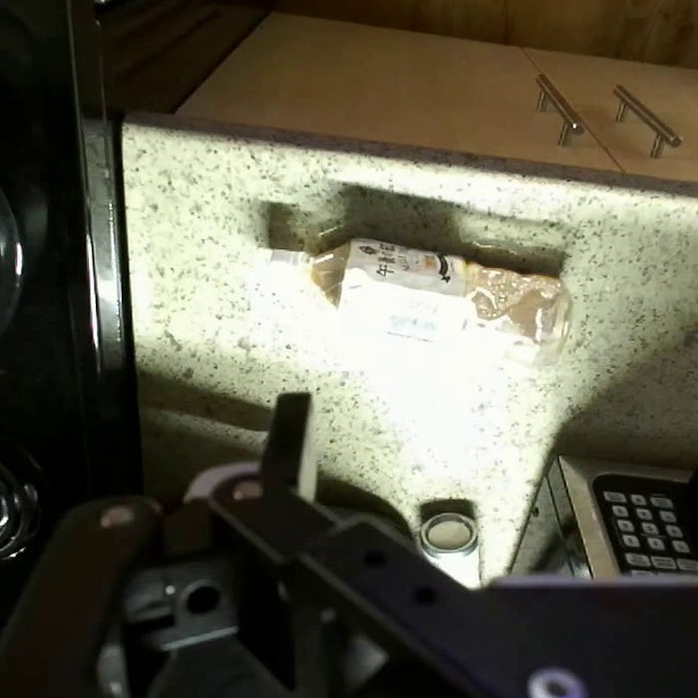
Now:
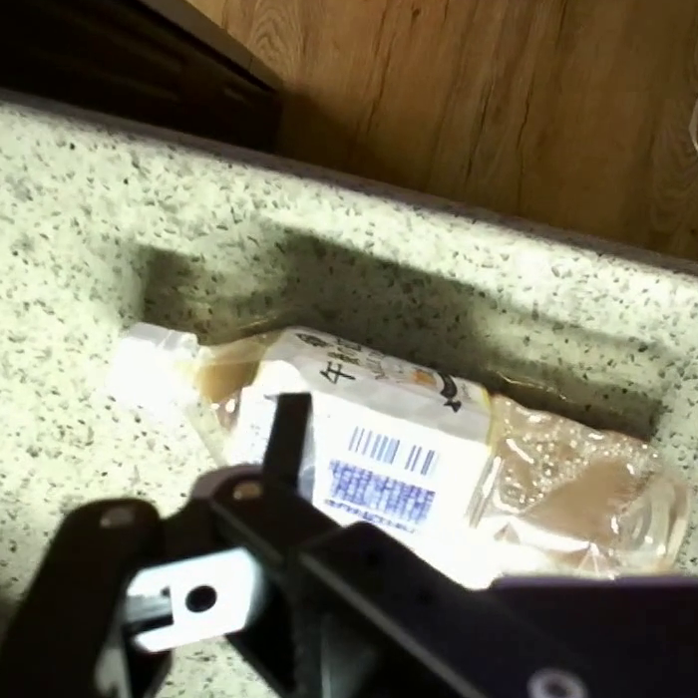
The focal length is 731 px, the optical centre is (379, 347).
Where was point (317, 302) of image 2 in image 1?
[365, 221]
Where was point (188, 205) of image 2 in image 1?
[286, 176]
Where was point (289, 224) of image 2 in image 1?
[344, 180]
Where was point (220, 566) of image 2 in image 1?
moved
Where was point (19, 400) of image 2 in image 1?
[207, 291]
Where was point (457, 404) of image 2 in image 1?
[447, 277]
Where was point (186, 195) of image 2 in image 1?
[284, 171]
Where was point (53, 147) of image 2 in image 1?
[204, 153]
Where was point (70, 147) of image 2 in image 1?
[214, 152]
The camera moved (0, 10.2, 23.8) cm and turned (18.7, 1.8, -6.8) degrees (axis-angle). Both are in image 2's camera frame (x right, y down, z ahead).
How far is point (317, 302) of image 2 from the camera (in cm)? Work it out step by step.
Same point in image 1: (365, 221)
Lens distortion: small
Without the rotation = (365, 221) rotated by (-18.7, -1.8, 6.8) degrees = (343, 459)
Parallax in y = 459 − 302 = 157 px
Pixels from centre = 459 − 347 = 112 px
Depth = (focal length × move down − pixels from centre × move ahead) ÷ parallax = (731 × 10.2 − 112 × 23.8) ÷ 157 = (7456.2 − 2665.6) ÷ 157 = 4790.6 ÷ 157 = 30.5 cm
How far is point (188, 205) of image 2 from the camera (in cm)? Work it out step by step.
Same point in image 1: (286, 176)
Lens distortion: small
Without the rotation = (286, 176) rotated by (-18.7, -1.8, 6.8) degrees = (271, 406)
Parallax in y = 406 − 205 = 201 px
Pixels from centre = 406 − 347 = 59 px
Depth = (focal length × move down − pixels from centre × move ahead) ÷ parallax = (731 × 10.2 − 59 × 23.8) ÷ 201 = (7456.2 − 1404.2) ÷ 201 = 6052 ÷ 201 = 30.1 cm
